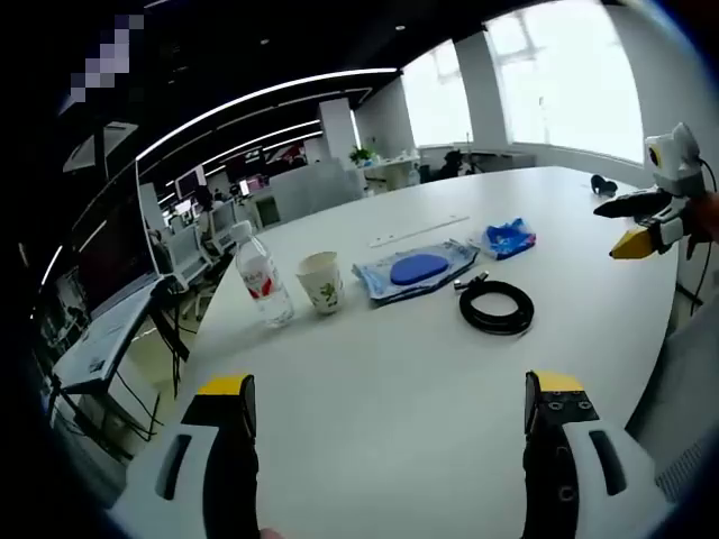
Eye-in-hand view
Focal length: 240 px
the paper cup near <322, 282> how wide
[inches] 2.3in or so.
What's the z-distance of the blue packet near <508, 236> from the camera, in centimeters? About 45.0cm.
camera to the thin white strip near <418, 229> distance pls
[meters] Depth: 0.605m.
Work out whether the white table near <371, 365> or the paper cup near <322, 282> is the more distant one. I'd go with the paper cup.
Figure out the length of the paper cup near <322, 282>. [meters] Roughly 0.101m.
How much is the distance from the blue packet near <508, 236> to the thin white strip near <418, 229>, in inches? About 9.3in, straight-line.
